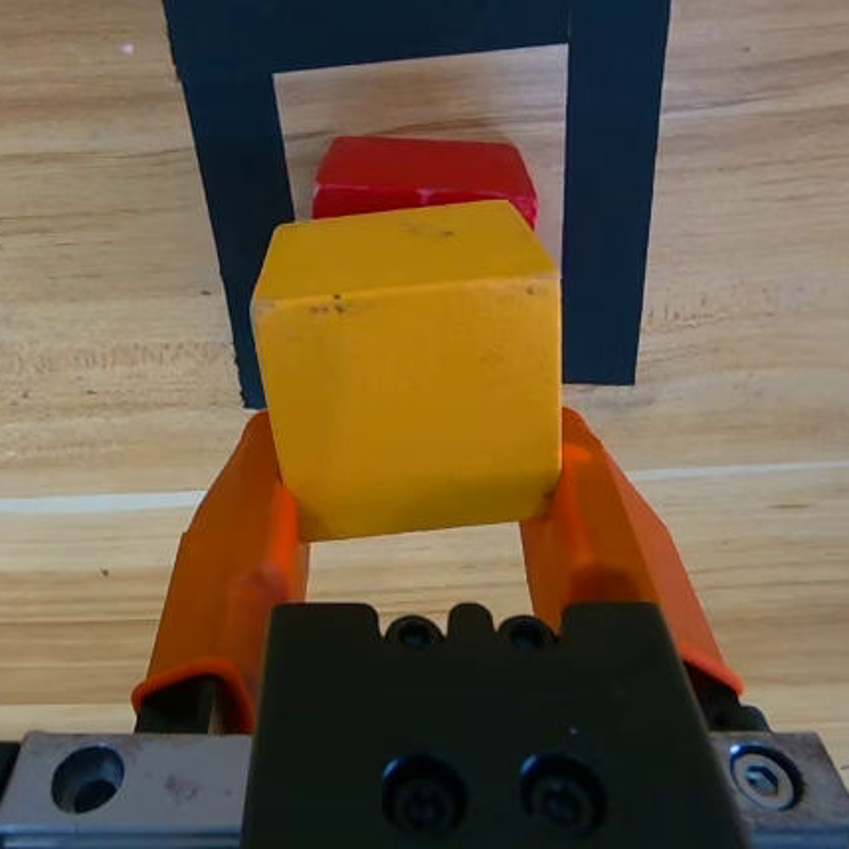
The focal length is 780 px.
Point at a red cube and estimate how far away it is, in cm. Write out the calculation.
Location: (422, 177)
Edge pixels: (317, 175), (532, 185)
Apparent size = √((532 − 317)² + (185 − 175)²) = 215 px
True size ≈ 3.9 cm
Depth = focal length × true size / apparent size = 780 × 3.9 / 215 = 14.1 cm
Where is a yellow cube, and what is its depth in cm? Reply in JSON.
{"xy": [406, 365], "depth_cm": 10.9}
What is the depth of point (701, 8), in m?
0.15
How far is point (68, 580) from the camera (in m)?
0.24
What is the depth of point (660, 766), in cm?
6.6
